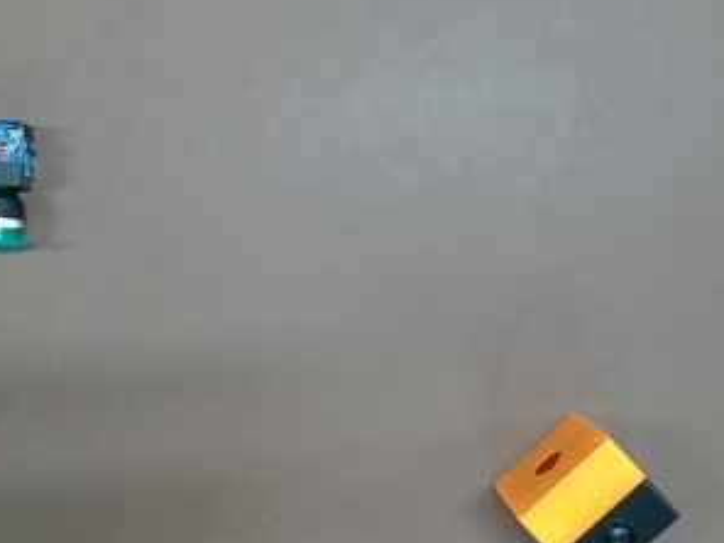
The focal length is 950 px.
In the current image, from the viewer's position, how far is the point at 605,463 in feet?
1.84

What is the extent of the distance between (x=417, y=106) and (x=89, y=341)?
26.2 cm

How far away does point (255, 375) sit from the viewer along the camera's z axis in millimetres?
621

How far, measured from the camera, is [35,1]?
0.60 m

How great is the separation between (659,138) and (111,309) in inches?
14.64

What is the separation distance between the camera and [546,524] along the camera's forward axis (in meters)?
0.56

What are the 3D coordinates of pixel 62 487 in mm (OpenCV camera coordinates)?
(-202, 146, 617)

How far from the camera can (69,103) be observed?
23.67 inches

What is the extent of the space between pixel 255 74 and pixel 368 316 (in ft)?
0.56

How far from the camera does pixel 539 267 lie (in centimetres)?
62.9

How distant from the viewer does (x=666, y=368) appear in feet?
2.10

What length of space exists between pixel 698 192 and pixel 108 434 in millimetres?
417

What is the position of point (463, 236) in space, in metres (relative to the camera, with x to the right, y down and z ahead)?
(0.065, -0.022, 0.624)

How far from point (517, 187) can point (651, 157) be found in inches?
3.48

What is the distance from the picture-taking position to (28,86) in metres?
0.60

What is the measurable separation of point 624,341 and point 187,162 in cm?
30.9

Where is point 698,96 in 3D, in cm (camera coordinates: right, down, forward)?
(21.4, -11.1, 62.9)

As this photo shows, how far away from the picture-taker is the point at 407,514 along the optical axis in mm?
635
